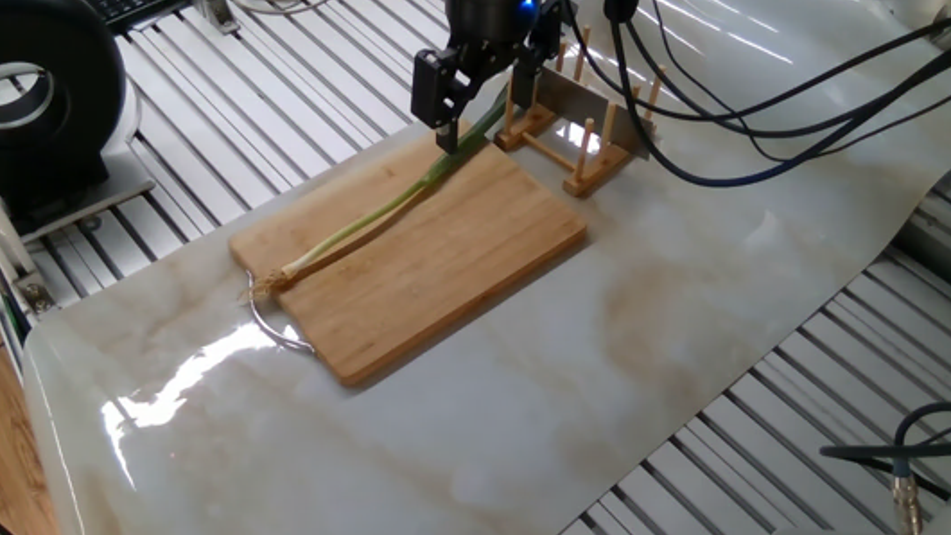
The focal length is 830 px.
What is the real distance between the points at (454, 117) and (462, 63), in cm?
4.8
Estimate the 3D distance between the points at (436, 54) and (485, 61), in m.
0.042
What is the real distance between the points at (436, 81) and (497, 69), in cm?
7.1
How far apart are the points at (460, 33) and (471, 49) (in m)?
0.017
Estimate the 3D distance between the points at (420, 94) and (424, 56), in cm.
3.8
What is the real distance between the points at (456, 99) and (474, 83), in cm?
2.0
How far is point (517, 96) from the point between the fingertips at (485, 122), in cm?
4.2
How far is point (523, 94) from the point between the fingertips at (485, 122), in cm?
4.4
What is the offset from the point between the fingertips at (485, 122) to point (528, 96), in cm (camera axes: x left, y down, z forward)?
-3.9, -2.4, 0.0
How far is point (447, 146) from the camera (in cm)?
71.4
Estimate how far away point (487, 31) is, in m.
0.626
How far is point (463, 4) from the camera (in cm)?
61.7
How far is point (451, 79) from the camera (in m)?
0.677
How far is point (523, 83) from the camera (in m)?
0.740
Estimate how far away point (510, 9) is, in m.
0.613
